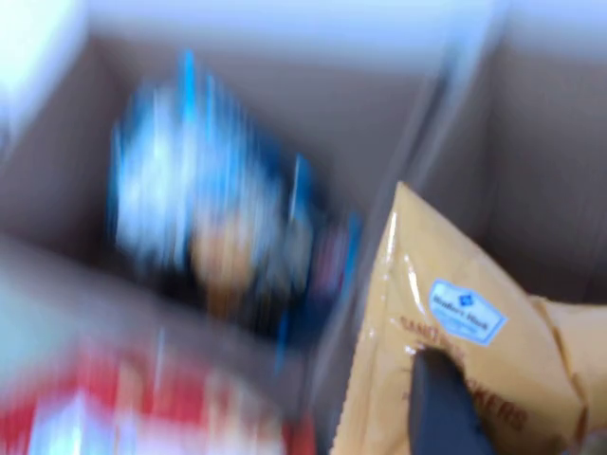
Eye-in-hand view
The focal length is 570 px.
Operator: For this image, determine the depth of the point at (366, 172).
1) 6.7 cm
2) 49.5 cm
3) 13.1 cm
4) 25.5 cm
Robot: 2) 49.5 cm
Operator: What depth would a depth sensor at the camera report for the point at (492, 125)?
1) 37.1 cm
2) 24.6 cm
Robot: 1) 37.1 cm
Operator: Can you tell how far the point at (533, 134) is from the camera?
1) 55.1 cm
2) 23.2 cm
3) 35.8 cm
Robot: 3) 35.8 cm
Operator: Find the depth of the point at (594, 149).
1) 97.7 cm
2) 48.7 cm
3) 69.0 cm
4) 34.4 cm
Robot: 4) 34.4 cm
